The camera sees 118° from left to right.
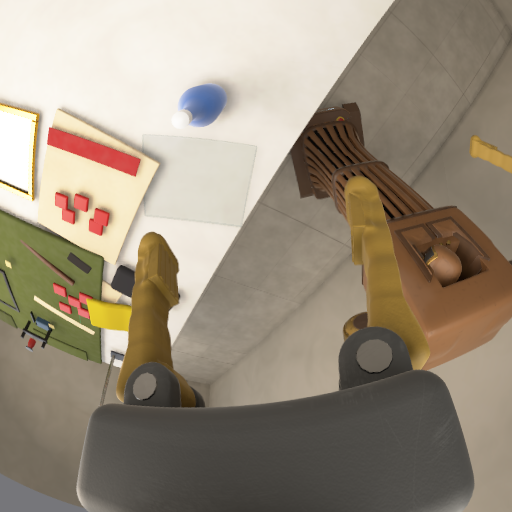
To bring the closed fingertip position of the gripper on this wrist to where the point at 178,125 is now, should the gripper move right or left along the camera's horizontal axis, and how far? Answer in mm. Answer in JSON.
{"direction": "left", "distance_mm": 131}

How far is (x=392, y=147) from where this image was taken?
1.428 metres

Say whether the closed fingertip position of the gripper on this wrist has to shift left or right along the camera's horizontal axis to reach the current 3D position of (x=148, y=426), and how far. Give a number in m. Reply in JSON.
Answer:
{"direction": "left", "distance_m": 0.022}

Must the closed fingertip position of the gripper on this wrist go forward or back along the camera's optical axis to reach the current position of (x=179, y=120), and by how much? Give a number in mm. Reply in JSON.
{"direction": "forward", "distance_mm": 229}

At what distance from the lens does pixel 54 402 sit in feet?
7.563

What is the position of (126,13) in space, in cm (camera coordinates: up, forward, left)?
(71.6, 41.0, 38.2)

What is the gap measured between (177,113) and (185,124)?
0.081 ft

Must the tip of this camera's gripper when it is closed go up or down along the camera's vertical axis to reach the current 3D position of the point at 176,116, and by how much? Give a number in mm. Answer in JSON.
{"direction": "up", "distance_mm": 217}

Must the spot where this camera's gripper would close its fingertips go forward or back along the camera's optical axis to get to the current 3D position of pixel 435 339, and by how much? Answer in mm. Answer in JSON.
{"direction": "forward", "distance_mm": 223}

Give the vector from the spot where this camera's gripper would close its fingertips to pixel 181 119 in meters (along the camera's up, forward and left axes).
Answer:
(0.212, 0.228, 0.124)

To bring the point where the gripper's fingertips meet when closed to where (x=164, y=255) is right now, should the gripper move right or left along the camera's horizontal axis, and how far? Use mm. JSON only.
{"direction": "left", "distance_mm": 48}

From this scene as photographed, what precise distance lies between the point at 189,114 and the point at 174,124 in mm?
32

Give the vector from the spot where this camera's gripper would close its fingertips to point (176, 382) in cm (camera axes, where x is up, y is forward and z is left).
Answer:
(-5.6, -6.9, 2.3)

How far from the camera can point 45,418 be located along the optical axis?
2.056 m

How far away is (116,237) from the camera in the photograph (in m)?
0.921

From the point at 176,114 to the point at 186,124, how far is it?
26mm

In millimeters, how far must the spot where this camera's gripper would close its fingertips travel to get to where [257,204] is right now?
1616

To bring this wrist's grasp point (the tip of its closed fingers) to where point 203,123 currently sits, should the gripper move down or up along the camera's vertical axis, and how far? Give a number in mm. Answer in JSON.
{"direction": "up", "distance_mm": 289}

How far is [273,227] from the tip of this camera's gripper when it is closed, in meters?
1.728

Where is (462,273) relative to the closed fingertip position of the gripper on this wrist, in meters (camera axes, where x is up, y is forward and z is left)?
(-0.061, 0.334, -0.513)
